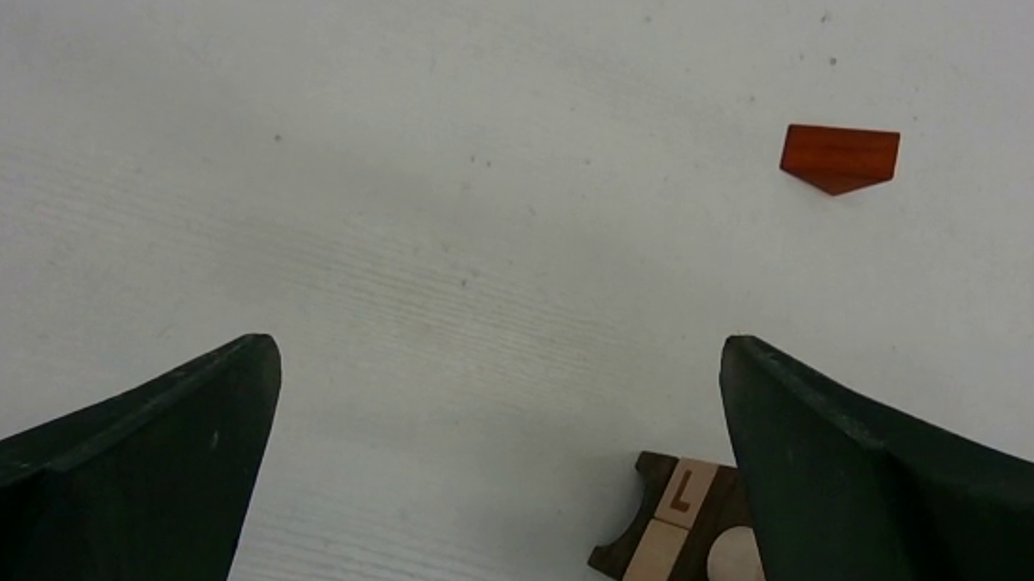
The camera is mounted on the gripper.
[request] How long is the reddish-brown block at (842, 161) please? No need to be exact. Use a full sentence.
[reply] The estimated length of the reddish-brown block at (842, 161) is 60 mm.
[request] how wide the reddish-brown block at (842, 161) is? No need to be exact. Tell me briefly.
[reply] The reddish-brown block at (842, 161) measures 38 mm across.
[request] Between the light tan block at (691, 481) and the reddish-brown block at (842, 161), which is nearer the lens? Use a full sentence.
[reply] Of the light tan block at (691, 481) and the reddish-brown block at (842, 161), the one nearer the lens is the light tan block.
